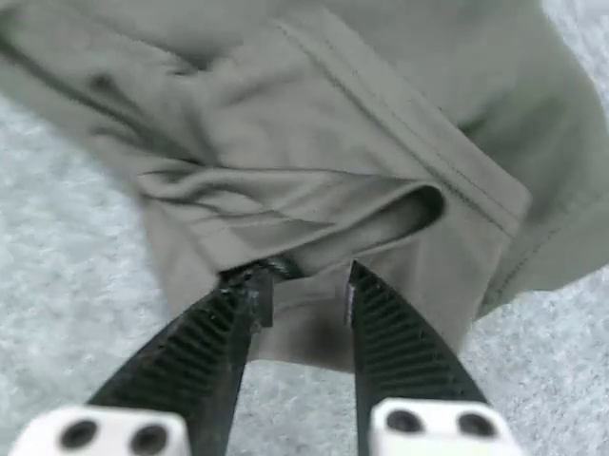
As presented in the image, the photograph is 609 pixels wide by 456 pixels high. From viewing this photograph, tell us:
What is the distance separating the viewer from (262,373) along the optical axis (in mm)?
186

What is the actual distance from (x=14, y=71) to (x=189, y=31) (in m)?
0.053

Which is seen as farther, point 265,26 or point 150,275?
point 150,275

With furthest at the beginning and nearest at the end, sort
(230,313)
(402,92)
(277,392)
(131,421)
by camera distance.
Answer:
(277,392), (402,92), (230,313), (131,421)

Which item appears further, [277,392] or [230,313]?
[277,392]

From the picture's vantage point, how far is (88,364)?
0.166 meters

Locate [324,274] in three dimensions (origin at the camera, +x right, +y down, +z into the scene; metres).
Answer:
(0.008, 0.017, 0.144)

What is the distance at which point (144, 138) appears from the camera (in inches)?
5.41

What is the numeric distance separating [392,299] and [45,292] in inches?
4.80

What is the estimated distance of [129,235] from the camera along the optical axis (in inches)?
6.14

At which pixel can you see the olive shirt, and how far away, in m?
(314, 142), 0.136 m

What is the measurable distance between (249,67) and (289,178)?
35 millimetres

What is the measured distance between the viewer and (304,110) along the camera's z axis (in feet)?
0.444

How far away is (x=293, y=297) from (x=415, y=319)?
48mm

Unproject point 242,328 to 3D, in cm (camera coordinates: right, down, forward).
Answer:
(-1.5, 2.8, 11.4)

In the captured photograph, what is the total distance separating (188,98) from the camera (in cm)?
13.0

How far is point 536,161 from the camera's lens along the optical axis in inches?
5.82

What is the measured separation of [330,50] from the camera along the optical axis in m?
0.133
